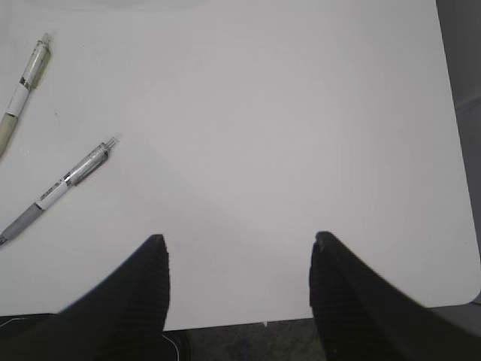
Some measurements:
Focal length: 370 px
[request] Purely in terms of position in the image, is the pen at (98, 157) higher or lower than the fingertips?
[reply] Higher.
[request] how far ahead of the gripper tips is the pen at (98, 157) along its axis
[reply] 9.6 in.
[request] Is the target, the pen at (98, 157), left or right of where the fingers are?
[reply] Left.
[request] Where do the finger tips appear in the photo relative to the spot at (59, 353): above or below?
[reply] Above.
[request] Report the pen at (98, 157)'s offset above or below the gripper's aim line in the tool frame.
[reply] 2.8 in down.
